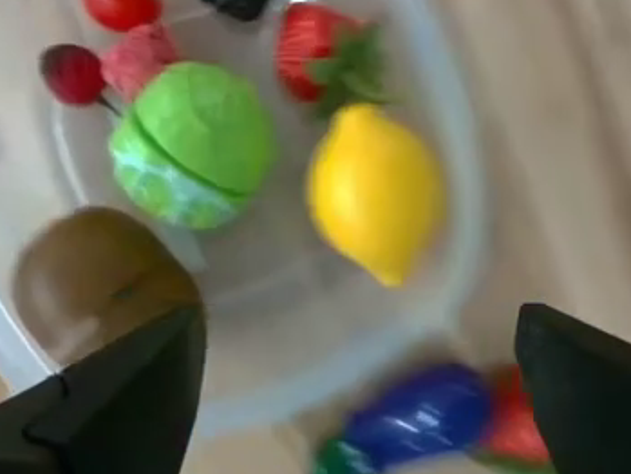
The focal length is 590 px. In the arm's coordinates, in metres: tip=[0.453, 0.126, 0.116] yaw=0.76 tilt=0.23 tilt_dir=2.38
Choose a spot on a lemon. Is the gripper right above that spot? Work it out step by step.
Lemon: at (375, 189)
Going straight down, the gripper lands at: (356, 264)
Error right in the picture ≈ 0.006 m
Error up in the picture ≈ 0.023 m
Picture right, in the arm's axes = (cos(yaw), sin(yaw)) = (cos(0.76), sin(0.76)) = (0.725, 0.689)
Picture up, in the arm's axes = (-sin(yaw), cos(yaw)) = (-0.689, 0.725)
Move = error right × picture right + error up × picture up = 0.006 × (0.725, 0.689) + 0.023 × (-0.689, 0.725) = (-0.011, 0.021) m
New position = tip + move = (0.453, 0.126) + (-0.011, 0.021) = (0.442, 0.147) m
Distance to move = √((-0.011)² + 0.021²) = 0.024 m
Lined up (within 0.02 m)? 0.024 ≥ 0.02, so no
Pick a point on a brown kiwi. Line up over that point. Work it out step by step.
Brown kiwi: at (100, 279)
Going straight down, the gripper lands at: (356, 264)
Error right in the picture ≈ -0.081 m
Error up in the picture ≈ -0.004 m
Picture right, in the arm's axes = (cos(yaw), sin(yaw)) = (cos(0.76), sin(0.76)) = (0.725, 0.689)
Picture up, in the arm's axes = (-sin(yaw), cos(yaw)) = (-0.689, 0.725)
Move = error right × picture right + error up × picture up = -0.081 × (0.725, 0.689) + (-0.004) × (-0.689, 0.725) = (-0.056, -0.059) m
New position = tip + move = (0.453, 0.126) + (-0.056, -0.059) = (0.397, 0.067) m
Distance to move = √((-0.056)² + (-0.059)²) = 0.081 m
Lined up before moving (within 0.02 m)? 0.081 ≥ 0.02, so no
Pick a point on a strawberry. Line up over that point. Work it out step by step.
Strawberry: at (320, 49)
Going straight down, the gripper lands at: (356, 264)
Error right in the picture ≈ -0.011 m
Error up in the picture ≈ 0.067 m
Picture right, in the arm's axes = (cos(yaw), sin(yaw)) = (cos(0.76), sin(0.76)) = (0.725, 0.689)
Picture up, in the arm's axes = (-sin(yaw), cos(yaw)) = (-0.689, 0.725)
Move = error right × picture right + error up × picture up = -0.011 × (0.725, 0.689) + 0.067 × (-0.689, 0.725) = (-0.054, 0.041) m
New position = tip + move = (0.453, 0.126) + (-0.054, 0.041) = (0.399, 0.167) m
Distance to move = √((-0.054)² + 0.041²) = 0.068 m
Lined up before moving (within 0.02 m)? 0.068 ≥ 0.02, so no
